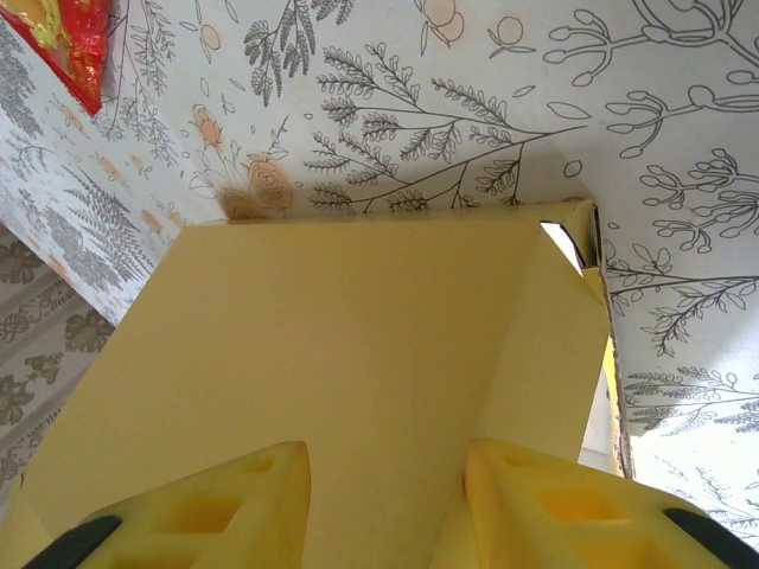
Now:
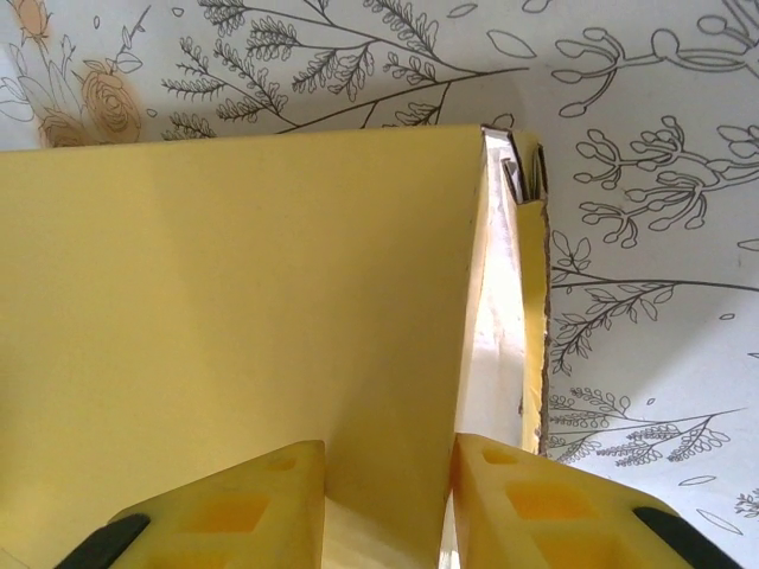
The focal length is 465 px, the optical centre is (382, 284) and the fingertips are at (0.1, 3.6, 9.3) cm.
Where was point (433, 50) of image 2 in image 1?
[506, 121]
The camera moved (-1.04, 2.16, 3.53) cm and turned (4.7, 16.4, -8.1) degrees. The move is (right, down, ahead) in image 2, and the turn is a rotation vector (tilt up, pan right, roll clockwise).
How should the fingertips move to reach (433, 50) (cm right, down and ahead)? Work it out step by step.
Match in image 1: (506, 121)
Lens distortion: small
With the camera's turn undone = (506, 121) rotated by (-4.7, -16.4, 8.1) degrees = (387, 177)
Disparity in y = 177 − 50 = 127 px
Pixels from centre = 177 − 284 = -107 px
Depth = (focal length × move down − pixels from centre × move ahead) / disparity = (465 × 2.16 − (-107) × 3.53) / 127 = (1004.4 − (-377.71)) / 127 = 1382.11 / 127 = 10.9 cm
Right of the camera = (x − centre x) × depth / focal length = (433 − 382) × 10.9 / 465 = 1.2 cm
Down from the camera = (y − centre y) × depth / focal length = (50 − 284) × 10.9 / 465 = -5.5 cm
From the fingertips = (right, down, depth) − fingertips = (1.2, -5.5, 10.9) − (0.1, 3.6, 9.3) = (1.1, -9.1, 1.6) cm
Would the fingertips close on that exact spot? no
